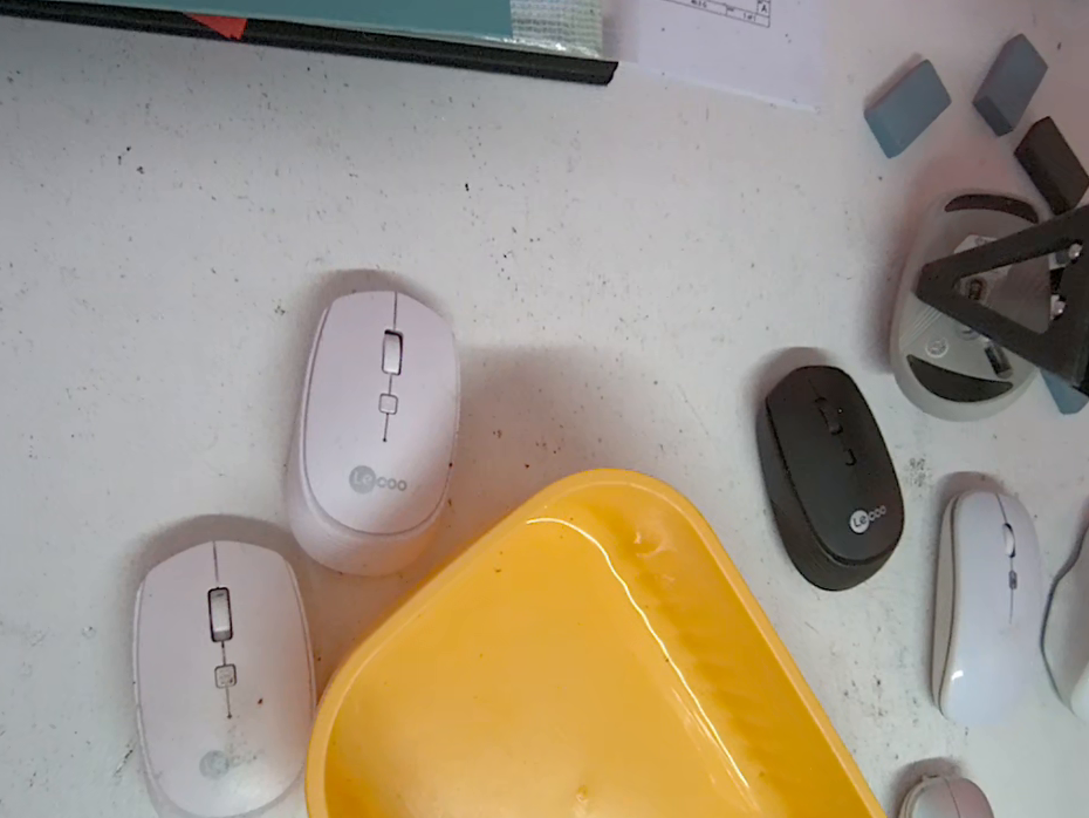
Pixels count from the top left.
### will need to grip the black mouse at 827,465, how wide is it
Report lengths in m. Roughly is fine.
I'd put it at 0.06 m.

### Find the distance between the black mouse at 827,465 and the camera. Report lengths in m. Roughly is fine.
It's roughly 0.35 m from the lens.

